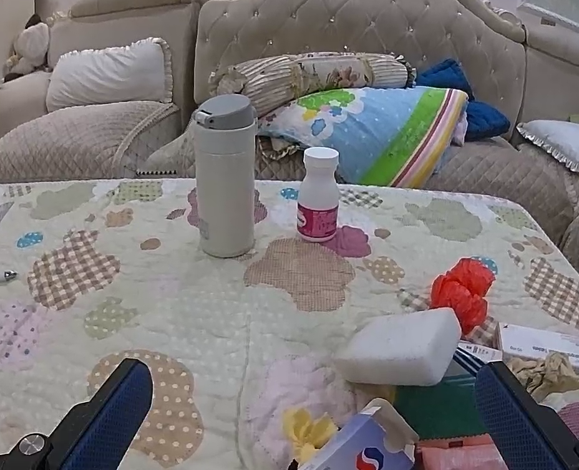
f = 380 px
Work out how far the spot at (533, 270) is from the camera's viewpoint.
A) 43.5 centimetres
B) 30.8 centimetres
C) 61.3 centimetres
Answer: A
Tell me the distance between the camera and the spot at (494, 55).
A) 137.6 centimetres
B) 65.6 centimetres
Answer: A
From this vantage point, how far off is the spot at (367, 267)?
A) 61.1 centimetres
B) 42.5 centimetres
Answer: B
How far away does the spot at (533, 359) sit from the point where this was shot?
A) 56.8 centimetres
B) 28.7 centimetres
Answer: B
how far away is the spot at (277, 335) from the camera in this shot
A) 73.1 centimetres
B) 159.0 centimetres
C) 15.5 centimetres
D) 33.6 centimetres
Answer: D
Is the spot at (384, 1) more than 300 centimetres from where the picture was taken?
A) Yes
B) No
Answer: B
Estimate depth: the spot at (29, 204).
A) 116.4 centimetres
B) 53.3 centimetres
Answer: B
